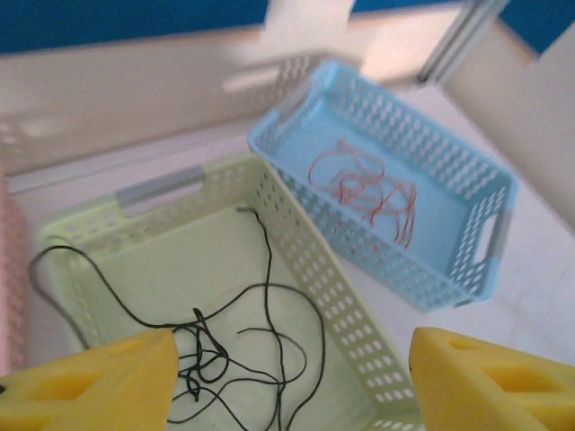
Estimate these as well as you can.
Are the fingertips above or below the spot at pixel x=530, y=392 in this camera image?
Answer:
In the camera image, the fingertips are above the spot at pixel x=530, y=392.
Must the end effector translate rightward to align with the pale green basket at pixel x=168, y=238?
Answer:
No.
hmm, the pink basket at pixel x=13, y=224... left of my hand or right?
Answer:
Left!
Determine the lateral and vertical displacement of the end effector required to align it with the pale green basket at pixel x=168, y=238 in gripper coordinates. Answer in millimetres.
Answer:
The gripper should go 130 millimetres to the left and 112 millimetres down.
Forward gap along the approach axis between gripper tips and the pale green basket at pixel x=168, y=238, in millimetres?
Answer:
Looks like 256 millimetres.
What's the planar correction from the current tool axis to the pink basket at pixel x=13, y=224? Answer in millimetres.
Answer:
The in-plane displacement from the gripper axis to the pink basket at pixel x=13, y=224 amounts to 236 millimetres to the left and 64 millimetres down.
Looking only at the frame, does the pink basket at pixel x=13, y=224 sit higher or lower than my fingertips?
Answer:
The pink basket at pixel x=13, y=224 is higher in the frame.
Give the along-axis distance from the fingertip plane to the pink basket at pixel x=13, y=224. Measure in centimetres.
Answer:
Roughly 19.3 centimetres.
